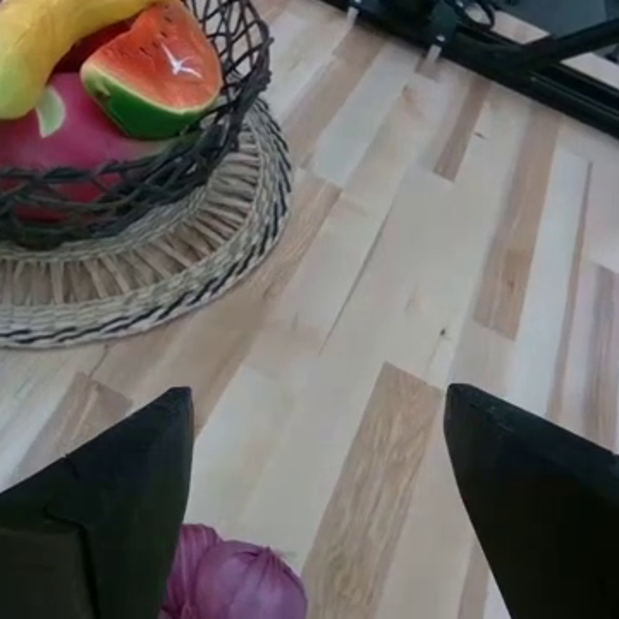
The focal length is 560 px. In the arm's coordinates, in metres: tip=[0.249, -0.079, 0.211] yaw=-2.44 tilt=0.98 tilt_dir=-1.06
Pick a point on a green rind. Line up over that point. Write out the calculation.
Green rind: pixel (150, 121)
Where the gripper would land: (197, 567)
Error right in the image: about -0.050 m
Error up in the image: about 0.231 m
Image right, in the arm's axes = (cos(yaw), sin(yaw)) = (cos(-2.44), sin(-2.44)) = (-0.764, -0.645)
Image up, in the arm's axes = (-sin(yaw), cos(yaw)) = (0.645, -0.764)
Move = error right * image right + error up * image up = -0.050 * (-0.764, -0.645) + 0.231 * (0.645, -0.764) = (0.187, -0.144) m
New position = tip + move = (0.249, -0.079) + (0.187, -0.144) = (0.436, -0.223) m
Distance to move = sqrt(0.187^2 + (-0.144)^2) = 0.236 m
Lined up before the move (within 0.02 m)? 0.236 >= 0.02, so no
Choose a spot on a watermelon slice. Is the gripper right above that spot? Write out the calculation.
Watermelon slice: pixel (150, 76)
Where the gripper would land: (197, 567)
Error right in the image: about -0.053 m
Error up in the image: about 0.248 m
Image right, in the arm's axes = (cos(yaw), sin(yaw)) = (cos(-2.44), sin(-2.44)) = (-0.764, -0.645)
Image up, in the arm's axes = (-sin(yaw), cos(yaw)) = (0.645, -0.764)
Move = error right * image right + error up * image up = -0.053 * (-0.764, -0.645) + 0.248 * (0.645, -0.764) = (0.200, -0.155) m
New position = tip + move = (0.249, -0.079) + (0.200, -0.155) = (0.449, -0.234) m
Distance to move = sqrt(0.200^2 + (-0.155)^2) = 0.253 m
Lined up (within 0.02 m)? 0.253 >= 0.02, so no
